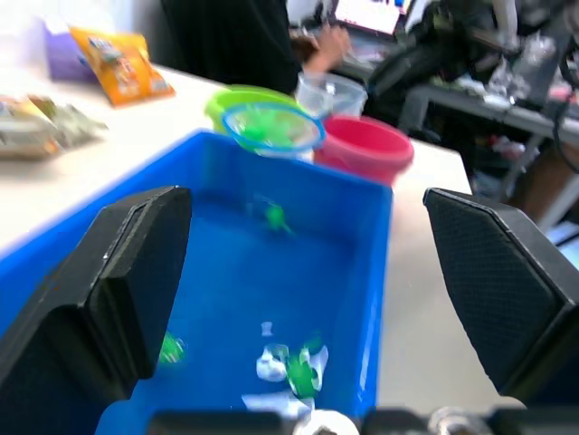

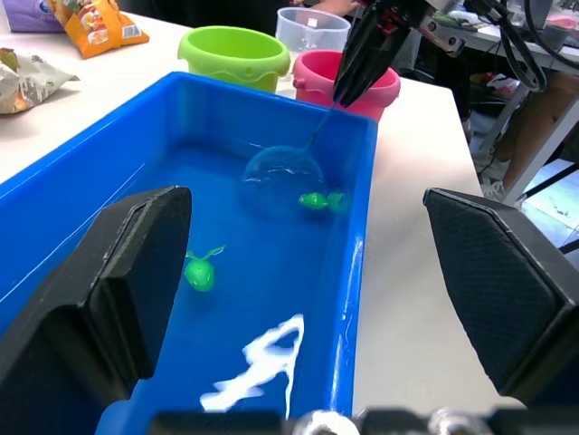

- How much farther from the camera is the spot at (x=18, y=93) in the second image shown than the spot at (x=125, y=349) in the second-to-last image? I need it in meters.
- 0.292 m
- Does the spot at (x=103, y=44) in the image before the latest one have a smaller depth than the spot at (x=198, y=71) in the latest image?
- nope
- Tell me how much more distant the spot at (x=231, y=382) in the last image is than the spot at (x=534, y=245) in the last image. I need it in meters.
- roughly 0.121 m
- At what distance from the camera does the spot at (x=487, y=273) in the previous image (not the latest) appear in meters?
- roughly 0.071 m
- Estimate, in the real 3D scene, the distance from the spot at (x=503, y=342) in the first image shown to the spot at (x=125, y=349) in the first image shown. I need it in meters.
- roughly 0.072 m
